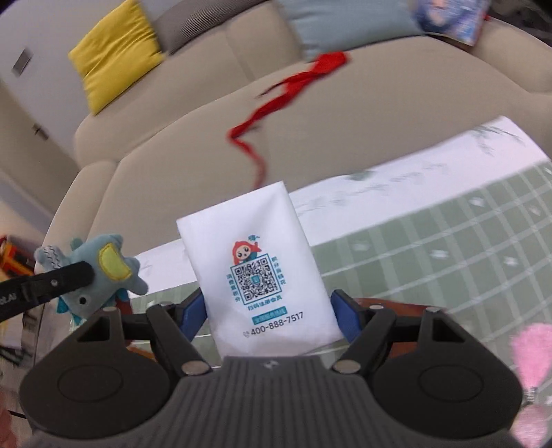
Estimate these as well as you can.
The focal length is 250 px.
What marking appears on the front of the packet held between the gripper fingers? The packet bears a small printed cartoon figure with blue printing beneath it.
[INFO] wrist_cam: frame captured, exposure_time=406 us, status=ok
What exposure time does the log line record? 406 us
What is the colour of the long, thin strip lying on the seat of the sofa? The strip lying on the sofa is red.
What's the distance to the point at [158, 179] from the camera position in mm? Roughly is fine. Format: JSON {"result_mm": 698}
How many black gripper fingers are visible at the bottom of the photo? Two fingers
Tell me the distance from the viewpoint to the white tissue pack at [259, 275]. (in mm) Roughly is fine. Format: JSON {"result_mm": 125}
